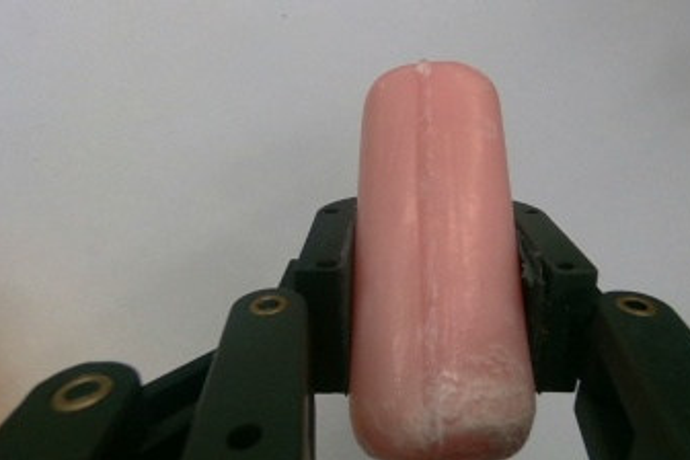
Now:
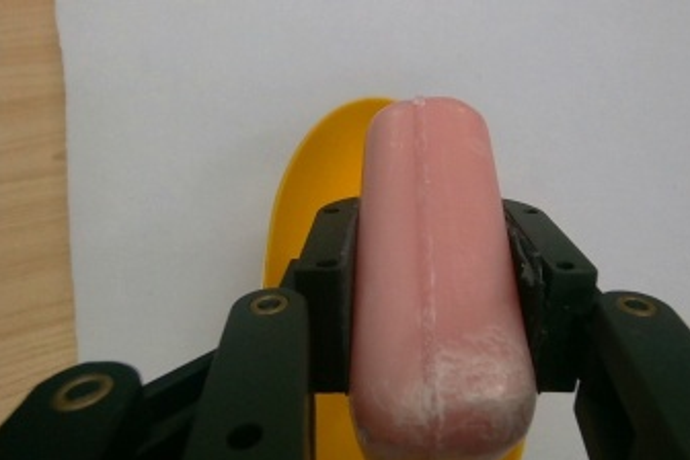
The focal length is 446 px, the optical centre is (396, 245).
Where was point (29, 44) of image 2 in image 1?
out of view
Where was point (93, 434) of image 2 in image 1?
on the gripper
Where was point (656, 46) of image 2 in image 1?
[225, 85]
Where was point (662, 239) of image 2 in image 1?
[225, 268]
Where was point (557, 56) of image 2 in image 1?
[123, 122]
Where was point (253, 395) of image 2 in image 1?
on the gripper
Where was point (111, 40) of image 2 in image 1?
out of view
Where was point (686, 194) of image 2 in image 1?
[251, 217]
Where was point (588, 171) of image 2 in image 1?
[150, 226]
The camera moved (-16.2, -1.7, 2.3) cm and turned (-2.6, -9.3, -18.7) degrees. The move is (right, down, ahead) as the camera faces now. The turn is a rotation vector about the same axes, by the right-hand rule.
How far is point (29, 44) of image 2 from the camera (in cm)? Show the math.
In image 1: out of view, so can't triangulate
Depth by eye ≈ 21.9 cm
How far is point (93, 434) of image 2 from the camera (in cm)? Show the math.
In image 1: it moves with the camera, so can't triangulate
Depth by eye ≈ 5.2 cm
